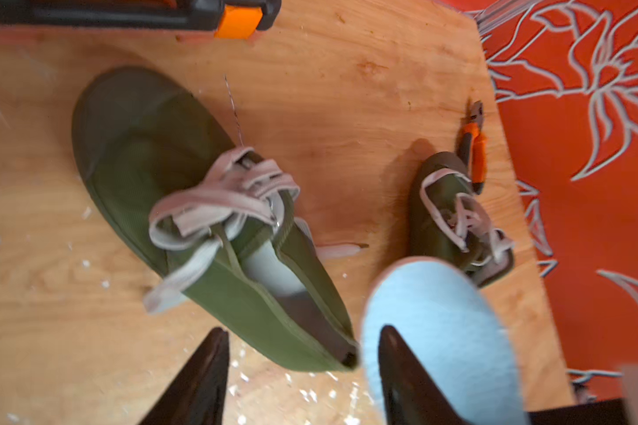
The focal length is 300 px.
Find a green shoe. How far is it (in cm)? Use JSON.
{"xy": [193, 199], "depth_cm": 16.3}
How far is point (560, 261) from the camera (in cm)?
59.8
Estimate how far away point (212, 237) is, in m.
0.18
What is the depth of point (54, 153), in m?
0.20
